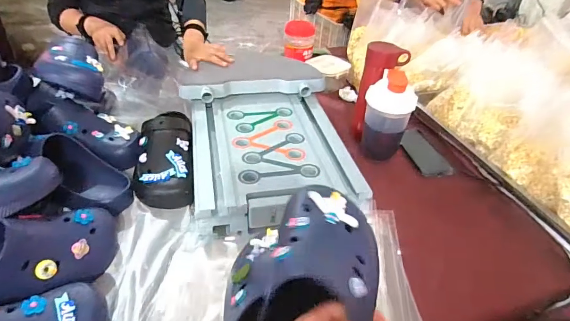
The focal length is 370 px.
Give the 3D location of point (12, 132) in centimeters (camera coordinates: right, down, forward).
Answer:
(-46.3, -4.8, 63.1)

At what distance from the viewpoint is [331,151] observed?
731mm

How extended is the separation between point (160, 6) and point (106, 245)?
1016 mm

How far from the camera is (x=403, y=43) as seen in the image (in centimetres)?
105.3

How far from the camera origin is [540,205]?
0.696 m

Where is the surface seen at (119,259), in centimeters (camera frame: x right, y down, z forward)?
(-26.4, 15.8, 59.3)

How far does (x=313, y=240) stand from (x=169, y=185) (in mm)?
356

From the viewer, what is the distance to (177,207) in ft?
2.208

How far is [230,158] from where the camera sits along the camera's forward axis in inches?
27.34

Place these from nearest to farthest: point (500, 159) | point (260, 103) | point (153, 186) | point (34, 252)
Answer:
point (34, 252) < point (153, 186) < point (500, 159) < point (260, 103)

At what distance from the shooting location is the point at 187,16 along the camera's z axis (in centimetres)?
111.3

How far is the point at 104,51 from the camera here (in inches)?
41.62

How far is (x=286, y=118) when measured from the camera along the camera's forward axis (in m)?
0.821

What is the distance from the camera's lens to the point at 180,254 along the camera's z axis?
58.3 cm

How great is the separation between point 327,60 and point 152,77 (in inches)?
19.52

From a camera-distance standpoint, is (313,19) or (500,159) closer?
(500,159)

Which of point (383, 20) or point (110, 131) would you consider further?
point (383, 20)

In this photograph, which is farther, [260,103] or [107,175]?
[260,103]

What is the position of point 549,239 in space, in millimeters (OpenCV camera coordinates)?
(472, 141, 662)

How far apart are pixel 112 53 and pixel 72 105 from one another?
1.137ft

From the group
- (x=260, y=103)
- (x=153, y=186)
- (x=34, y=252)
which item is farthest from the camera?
(x=260, y=103)

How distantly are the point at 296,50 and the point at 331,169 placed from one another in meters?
0.582

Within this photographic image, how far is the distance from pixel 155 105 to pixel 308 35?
516mm
